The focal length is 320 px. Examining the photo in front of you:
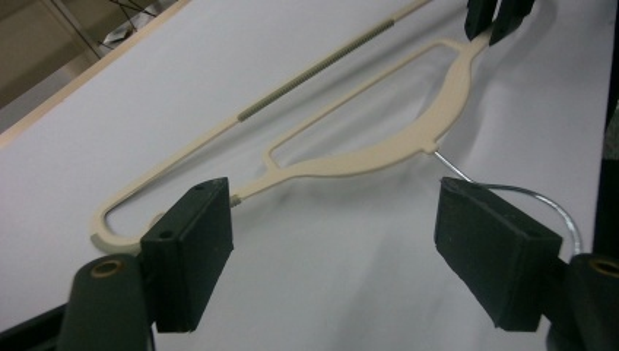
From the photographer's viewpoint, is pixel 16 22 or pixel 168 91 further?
pixel 16 22

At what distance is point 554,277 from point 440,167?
0.13 metres

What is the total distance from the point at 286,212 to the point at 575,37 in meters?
0.25

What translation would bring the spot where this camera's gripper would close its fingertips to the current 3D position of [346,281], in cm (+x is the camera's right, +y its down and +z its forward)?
(0.9, 4.7, 4.9)

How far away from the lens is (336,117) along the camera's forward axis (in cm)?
23.7

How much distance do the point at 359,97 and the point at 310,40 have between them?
106 mm

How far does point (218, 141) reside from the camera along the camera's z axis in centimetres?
25.2

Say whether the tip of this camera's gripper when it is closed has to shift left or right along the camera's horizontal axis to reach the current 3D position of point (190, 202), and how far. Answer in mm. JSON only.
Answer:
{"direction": "left", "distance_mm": 41}

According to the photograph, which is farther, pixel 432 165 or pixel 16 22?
pixel 16 22

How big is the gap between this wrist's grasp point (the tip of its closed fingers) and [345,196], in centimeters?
8.1

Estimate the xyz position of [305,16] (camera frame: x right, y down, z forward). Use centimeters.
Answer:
(-0.4, -17.2, 34.3)

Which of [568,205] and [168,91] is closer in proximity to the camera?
[568,205]

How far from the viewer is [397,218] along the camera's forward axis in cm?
17.7

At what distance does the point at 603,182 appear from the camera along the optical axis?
6.40 inches

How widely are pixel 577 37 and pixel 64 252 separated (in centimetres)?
39.9

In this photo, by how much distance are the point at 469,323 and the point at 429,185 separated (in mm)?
75

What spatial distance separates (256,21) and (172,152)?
19.7cm

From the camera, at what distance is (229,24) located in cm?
37.2

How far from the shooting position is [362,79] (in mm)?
258

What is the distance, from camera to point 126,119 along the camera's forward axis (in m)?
0.30

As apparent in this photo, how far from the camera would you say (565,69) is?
215 millimetres

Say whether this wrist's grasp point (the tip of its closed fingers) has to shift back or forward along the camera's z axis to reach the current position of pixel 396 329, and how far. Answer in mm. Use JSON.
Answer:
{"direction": "forward", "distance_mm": 30}

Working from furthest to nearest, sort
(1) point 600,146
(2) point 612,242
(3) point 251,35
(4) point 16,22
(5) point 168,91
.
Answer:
1. (4) point 16,22
2. (3) point 251,35
3. (5) point 168,91
4. (1) point 600,146
5. (2) point 612,242

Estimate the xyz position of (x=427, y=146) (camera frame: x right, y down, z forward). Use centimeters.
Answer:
(6.6, -1.6, 17.9)

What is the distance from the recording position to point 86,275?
2.44 inches

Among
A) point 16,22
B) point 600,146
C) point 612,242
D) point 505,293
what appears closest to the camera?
point 505,293

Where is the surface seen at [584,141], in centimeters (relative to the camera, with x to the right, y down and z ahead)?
(15.6, -1.9, 17.9)
